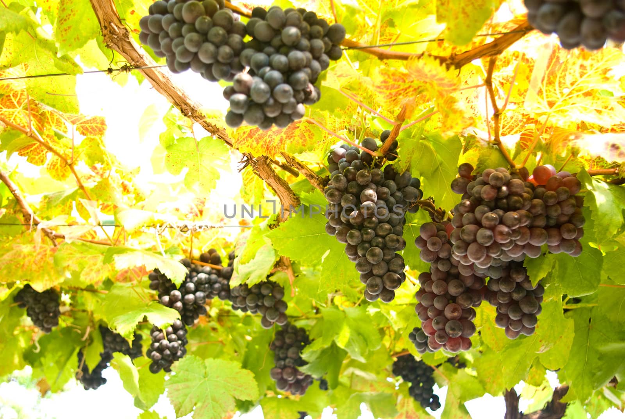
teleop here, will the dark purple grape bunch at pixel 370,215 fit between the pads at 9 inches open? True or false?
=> true
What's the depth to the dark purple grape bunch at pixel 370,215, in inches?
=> 24.4 inches
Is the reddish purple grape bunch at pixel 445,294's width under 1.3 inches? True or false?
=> false
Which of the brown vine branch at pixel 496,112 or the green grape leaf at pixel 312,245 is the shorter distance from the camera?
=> the brown vine branch
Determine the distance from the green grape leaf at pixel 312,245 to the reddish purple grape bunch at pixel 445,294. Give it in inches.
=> 6.8 inches
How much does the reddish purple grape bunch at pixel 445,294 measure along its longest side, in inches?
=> 5.2 inches
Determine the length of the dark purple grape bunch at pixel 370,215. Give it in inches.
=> 6.6 inches
